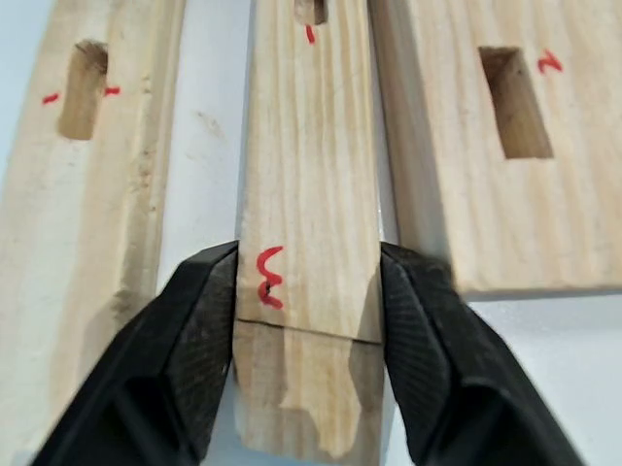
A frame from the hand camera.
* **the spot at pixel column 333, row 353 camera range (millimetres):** 80
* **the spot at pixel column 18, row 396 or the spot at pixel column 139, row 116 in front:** spot at pixel column 18, row 396
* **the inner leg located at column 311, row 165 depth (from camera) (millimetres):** 93
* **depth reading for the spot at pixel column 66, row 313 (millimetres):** 87
